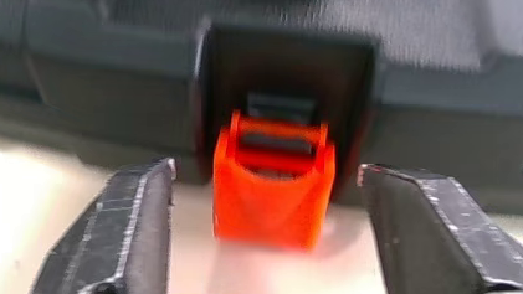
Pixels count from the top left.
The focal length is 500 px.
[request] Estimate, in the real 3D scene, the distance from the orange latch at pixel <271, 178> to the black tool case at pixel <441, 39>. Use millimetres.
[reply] Roughly 49 millimetres.
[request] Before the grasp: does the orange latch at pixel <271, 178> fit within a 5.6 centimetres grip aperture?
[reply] yes
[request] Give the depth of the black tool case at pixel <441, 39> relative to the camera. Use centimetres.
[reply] 10.3 centimetres.
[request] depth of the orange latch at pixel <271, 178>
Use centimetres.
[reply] Roughly 12.0 centimetres from the viewpoint.
